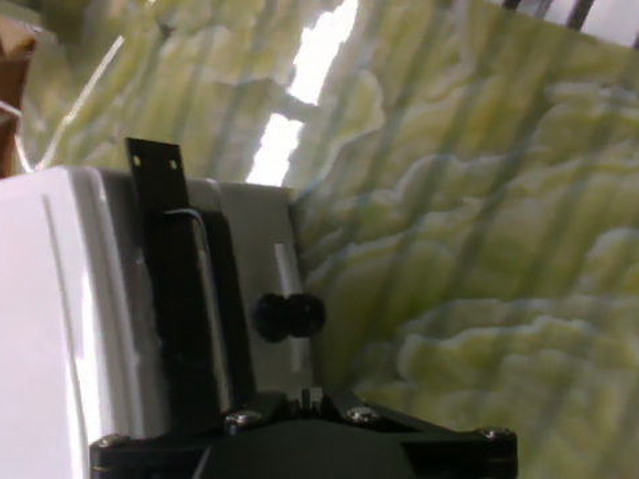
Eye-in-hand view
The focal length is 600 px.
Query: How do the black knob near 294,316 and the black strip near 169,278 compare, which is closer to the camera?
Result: It looks like the black strip is nearer.
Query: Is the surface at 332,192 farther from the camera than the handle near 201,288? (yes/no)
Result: Yes
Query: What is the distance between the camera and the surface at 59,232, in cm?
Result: The surface at 59,232 sits about 24.9 cm away.
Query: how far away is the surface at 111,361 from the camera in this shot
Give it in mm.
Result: The depth is 247 mm.
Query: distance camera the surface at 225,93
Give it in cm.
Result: 44.4 cm, roughly.
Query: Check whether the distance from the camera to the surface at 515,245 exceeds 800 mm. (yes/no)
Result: No
